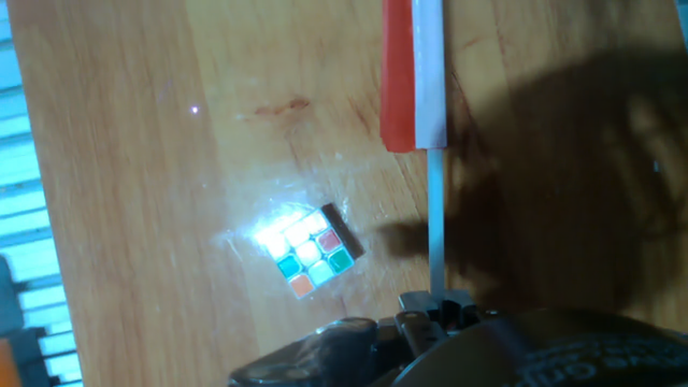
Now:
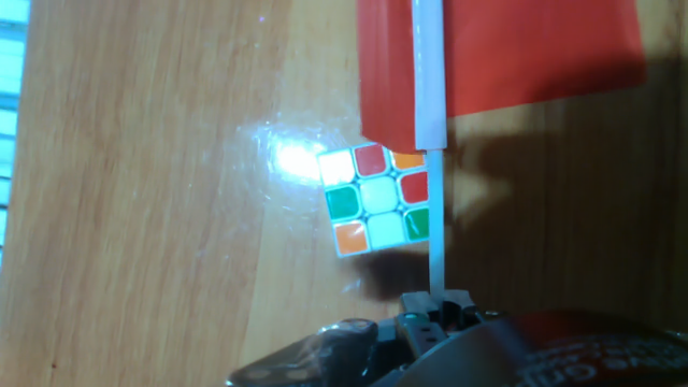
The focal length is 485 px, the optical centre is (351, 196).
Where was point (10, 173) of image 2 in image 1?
[70, 326]
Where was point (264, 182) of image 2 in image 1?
[240, 269]
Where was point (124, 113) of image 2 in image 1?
[133, 259]
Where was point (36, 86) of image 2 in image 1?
[68, 263]
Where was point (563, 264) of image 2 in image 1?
[447, 250]
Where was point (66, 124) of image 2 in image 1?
[97, 280]
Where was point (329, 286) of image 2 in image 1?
[306, 321]
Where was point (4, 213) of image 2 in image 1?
[75, 355]
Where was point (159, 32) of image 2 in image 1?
[139, 200]
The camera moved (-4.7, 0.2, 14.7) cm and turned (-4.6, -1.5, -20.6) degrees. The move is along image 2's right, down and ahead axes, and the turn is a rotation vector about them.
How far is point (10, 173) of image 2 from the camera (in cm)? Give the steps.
In image 1: (70, 326)
Lens distortion: small
Without the rotation = (70, 326) rotated by (4.6, 1.5, 20.6) degrees = (69, 183)
Shift in x = 69 - 10 = 59 px
Pixels from centre = 69 - 351 = -282 px
Depth = (focal length * move right - pixels from centre * move ahead) / shift = (485 * (-4.7) - (-282) * 14.7) / 59 = (-2279.5 - (-4145.4)) / 59 = 1865.9 / 59 = 31.6 cm
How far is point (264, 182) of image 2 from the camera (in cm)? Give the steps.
In image 1: (240, 269)
Lens distortion: small
Without the rotation = (240, 269) rotated by (4.6, 1.5, 20.6) degrees = (242, 189)
Shift in x = 242 - 264 = -22 px
Pixels from centre = 242 - 351 = -109 px
Depth = (focal length * move right - pixels from centre * move ahead) / shift = (485 * (-4.7) - (-109) * 14.7) / (-22) = (-2279.5 - (-1602.3)) / (-22) = -677.2 / (-22) = 30.8 cm
